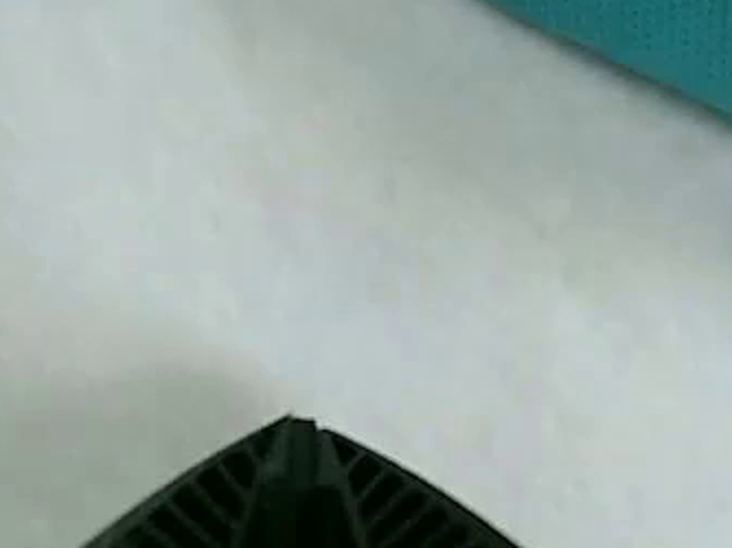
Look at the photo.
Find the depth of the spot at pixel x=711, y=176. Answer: 14.9 cm
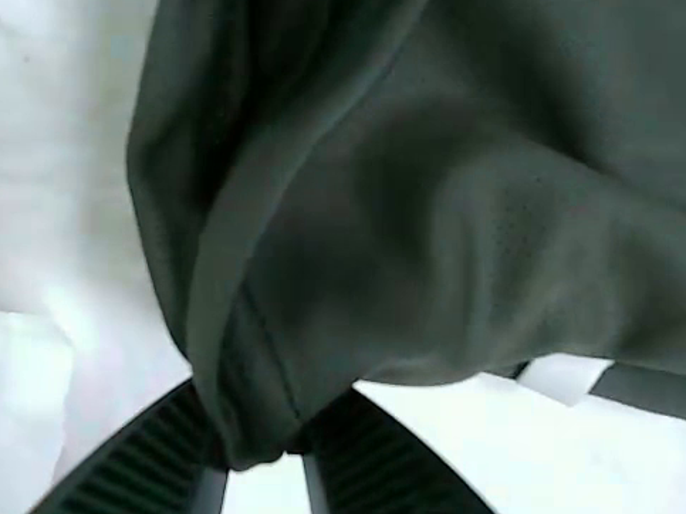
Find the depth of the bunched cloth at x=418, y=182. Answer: 12.6 cm
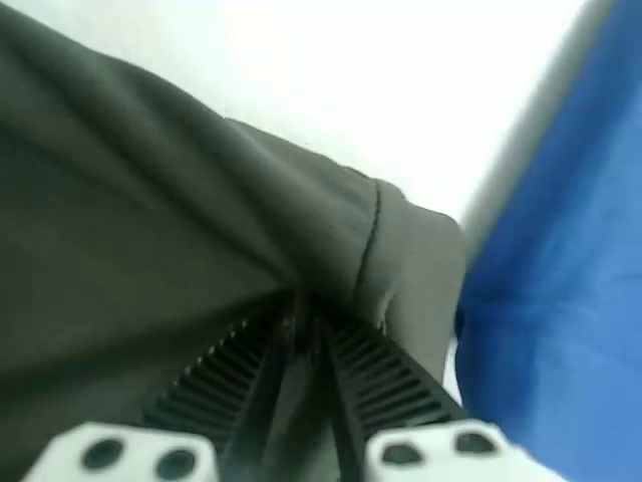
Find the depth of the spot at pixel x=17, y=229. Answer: 11.1 cm
